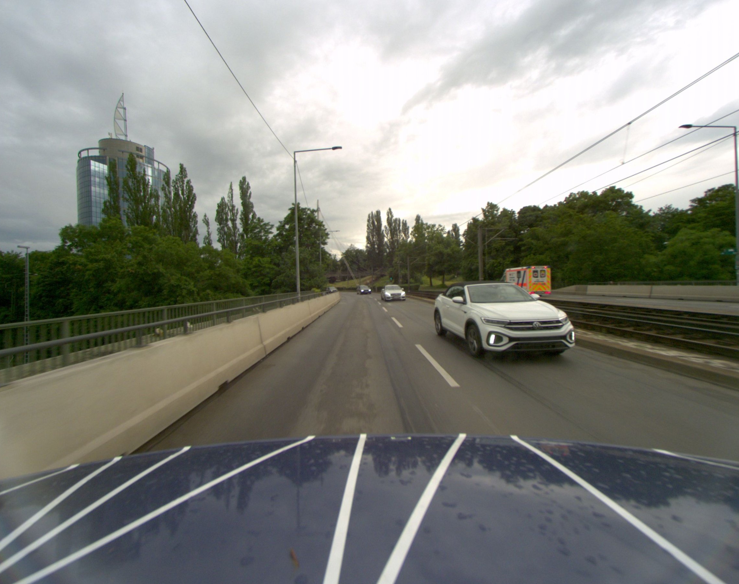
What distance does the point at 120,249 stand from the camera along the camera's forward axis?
29949 mm

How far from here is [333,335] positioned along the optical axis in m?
9.77

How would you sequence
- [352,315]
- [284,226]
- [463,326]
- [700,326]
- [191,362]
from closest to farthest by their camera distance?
[191,362], [463,326], [700,326], [352,315], [284,226]

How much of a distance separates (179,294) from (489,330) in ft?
88.9

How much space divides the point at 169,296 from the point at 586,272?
42.3 metres

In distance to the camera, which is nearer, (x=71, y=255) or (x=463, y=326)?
(x=463, y=326)

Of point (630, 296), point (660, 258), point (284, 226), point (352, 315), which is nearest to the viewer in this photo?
point (352, 315)

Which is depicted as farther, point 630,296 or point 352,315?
point 630,296

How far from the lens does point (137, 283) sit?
2623 centimetres

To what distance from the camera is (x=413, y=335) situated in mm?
9281

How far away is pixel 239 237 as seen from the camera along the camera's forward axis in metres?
76.9

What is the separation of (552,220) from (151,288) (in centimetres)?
5502

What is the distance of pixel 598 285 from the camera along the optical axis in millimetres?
31398

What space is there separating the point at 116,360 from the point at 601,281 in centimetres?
3782

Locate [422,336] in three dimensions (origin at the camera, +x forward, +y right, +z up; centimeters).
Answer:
(920, 164, -138)

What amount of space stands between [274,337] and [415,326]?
562 cm

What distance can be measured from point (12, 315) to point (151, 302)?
1961 cm

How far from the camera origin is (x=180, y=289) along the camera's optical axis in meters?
25.7

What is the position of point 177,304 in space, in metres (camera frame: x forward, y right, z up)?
(25.23, -16.69, -1.13)

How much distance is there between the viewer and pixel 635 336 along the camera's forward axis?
850 cm

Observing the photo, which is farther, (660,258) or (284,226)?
(284,226)

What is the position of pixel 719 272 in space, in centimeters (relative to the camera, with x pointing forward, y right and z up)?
(2383, 2776, 154)

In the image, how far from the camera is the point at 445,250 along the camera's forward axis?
64.2m
